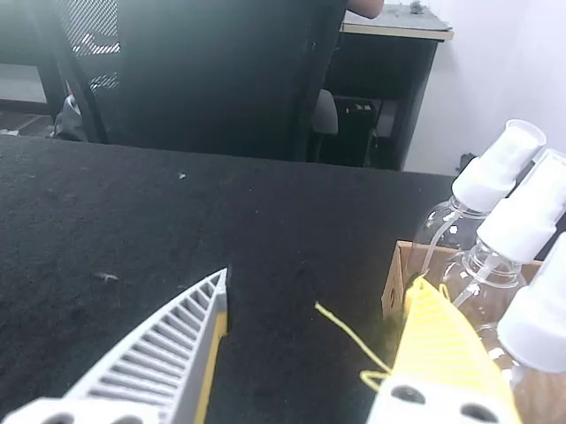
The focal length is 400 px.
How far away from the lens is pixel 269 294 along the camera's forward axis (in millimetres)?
337

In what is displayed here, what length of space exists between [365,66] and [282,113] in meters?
0.942

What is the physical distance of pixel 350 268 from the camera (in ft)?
1.203

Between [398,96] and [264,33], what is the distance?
1103 mm

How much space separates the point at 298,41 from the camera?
0.678 m

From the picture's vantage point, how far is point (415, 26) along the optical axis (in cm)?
138.9

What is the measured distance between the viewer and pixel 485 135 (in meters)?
1.558

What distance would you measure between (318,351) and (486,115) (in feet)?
5.031

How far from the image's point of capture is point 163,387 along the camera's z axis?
8.5 centimetres

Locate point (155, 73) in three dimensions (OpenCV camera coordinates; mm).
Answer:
(-207, -236, 714)

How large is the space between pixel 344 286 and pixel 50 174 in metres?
0.349

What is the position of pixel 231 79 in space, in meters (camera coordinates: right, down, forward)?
(-0.073, -0.228, 0.715)

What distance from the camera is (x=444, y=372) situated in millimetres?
88

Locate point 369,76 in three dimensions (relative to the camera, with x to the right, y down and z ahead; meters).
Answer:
(0.380, -0.511, 1.575)

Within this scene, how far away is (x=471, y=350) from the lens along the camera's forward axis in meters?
0.091

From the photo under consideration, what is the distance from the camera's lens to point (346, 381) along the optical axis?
0.277 meters

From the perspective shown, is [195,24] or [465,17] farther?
[465,17]

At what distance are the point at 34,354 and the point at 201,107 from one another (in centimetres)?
55.2

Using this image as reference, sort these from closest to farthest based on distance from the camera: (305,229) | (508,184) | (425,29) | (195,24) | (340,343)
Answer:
(508,184), (340,343), (305,229), (195,24), (425,29)

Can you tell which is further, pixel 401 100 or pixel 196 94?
pixel 401 100

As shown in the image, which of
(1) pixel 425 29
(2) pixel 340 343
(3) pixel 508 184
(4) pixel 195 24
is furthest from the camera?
(1) pixel 425 29

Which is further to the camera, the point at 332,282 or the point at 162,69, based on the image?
the point at 162,69

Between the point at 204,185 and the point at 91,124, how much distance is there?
484 mm
